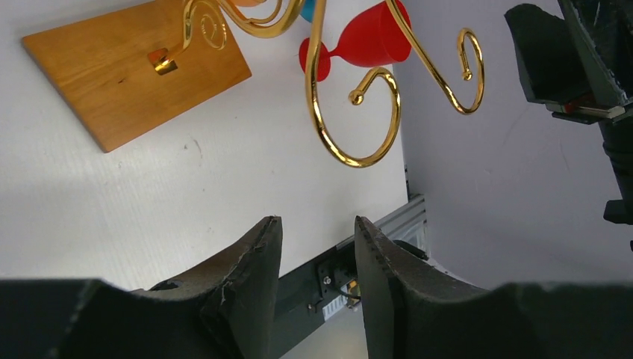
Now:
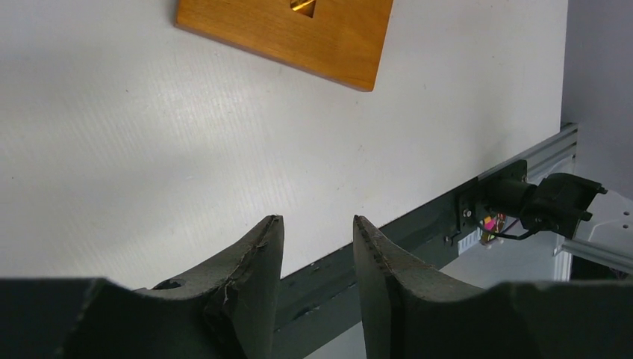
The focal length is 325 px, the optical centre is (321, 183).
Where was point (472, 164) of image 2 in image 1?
[328, 235]
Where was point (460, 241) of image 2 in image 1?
[324, 308]
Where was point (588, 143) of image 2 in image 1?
[434, 211]
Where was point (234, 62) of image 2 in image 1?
[70, 159]
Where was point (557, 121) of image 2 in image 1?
[404, 194]
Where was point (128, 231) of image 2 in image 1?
out of view
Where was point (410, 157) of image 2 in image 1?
hidden
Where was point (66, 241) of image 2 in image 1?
out of view
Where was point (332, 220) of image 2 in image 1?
hidden
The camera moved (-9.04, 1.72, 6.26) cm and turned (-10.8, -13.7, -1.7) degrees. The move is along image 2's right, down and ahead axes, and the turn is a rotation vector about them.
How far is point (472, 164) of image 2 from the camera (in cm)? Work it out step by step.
Match in image 1: (328, 235)
Lens distortion: small
Without the rotation = (328, 235) rotated by (10.8, 13.7, 1.7) degrees = (407, 175)
Parallax in x = 407 − 472 = -65 px
Pixels from centre = 407 − 321 = 86 px
Depth = (focal length × move right − pixels from centre × move ahead) / parallax = (325 × (-9.04) − 86 × 6.26) / (-65) = (-2938 − 538.36) / (-65) = -3476.36 / (-65) = 53.5 cm
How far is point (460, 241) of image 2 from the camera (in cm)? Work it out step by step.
Match in image 1: (324, 308)
Lens distortion: small
Without the rotation = (324, 308) rotated by (10.8, 13.7, 1.7) degrees = (399, 245)
Parallax in x = 399 − 460 = -61 px
Pixels from centre = 399 − 321 = 78 px
Depth = (focal length × move right − pixels from centre × move ahead) / parallax = (325 × (-9.04) − 78 × 6.26) / (-61) = (-2938 − 488.28) / (-61) = -3426.28 / (-61) = 56.2 cm
